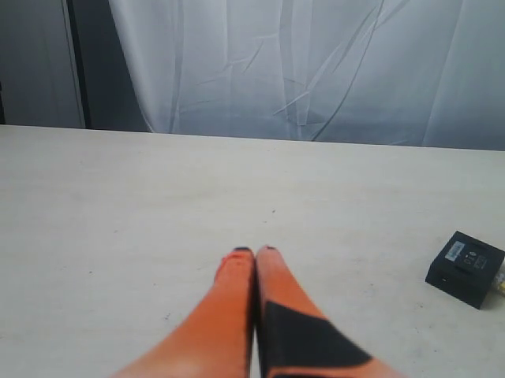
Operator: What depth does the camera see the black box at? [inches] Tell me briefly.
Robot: The depth is 15.4 inches.
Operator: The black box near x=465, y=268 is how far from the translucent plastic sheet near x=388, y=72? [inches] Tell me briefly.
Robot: The distance is about 18.4 inches.
